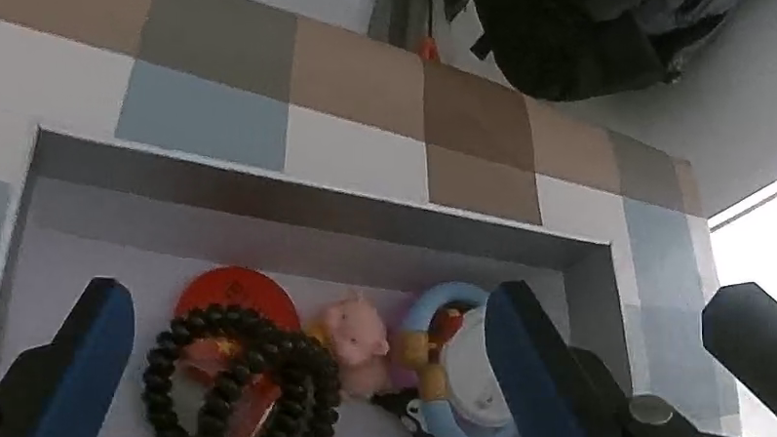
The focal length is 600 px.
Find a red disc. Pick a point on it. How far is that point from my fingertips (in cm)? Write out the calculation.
Where the fingertips would meet: pixel (304, 298), depth ≈ 13.1 cm
Red disc: pixel (245, 288), depth ≈ 18.6 cm
Ahead = object depth − fingertip depth = 18.6 − 13.1 = 5.5 cm
Right of the fingertips ≈ -1.9 cm
Down from the fingertips ≈ 1.1 cm
Distance = √(ahead² + right² + down²) = √(5.5² + (-1.9)² + 1.1²) = 5.9 cm
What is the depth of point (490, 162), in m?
0.269
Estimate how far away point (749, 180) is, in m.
0.385
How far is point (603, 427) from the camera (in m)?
0.070
